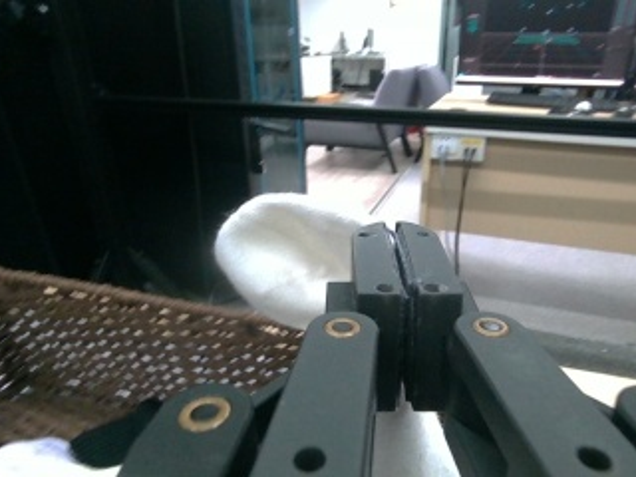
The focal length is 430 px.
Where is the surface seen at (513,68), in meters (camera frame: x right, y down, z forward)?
(0.723, -0.628, 1.529)

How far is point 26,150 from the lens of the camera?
4.166ft

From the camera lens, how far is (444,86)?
10.435 feet

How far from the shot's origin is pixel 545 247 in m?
2.035

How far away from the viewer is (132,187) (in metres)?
1.457

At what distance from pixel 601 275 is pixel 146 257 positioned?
1.859 meters

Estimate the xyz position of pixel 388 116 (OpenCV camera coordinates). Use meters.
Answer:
(0.172, -0.295, 1.030)

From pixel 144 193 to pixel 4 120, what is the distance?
1.298 ft

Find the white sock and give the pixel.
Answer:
(287, 255)

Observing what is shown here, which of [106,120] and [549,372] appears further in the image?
[106,120]

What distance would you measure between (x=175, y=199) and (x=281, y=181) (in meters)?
0.529

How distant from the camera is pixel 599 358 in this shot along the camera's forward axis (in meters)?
1.324

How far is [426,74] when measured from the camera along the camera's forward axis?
319.1cm

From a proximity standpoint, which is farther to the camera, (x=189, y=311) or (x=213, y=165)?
(x=213, y=165)

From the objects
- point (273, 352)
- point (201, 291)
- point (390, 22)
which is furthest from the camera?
point (390, 22)

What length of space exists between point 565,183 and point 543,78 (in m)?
0.477

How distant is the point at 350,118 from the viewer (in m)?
1.077

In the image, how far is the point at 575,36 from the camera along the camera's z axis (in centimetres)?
141.6
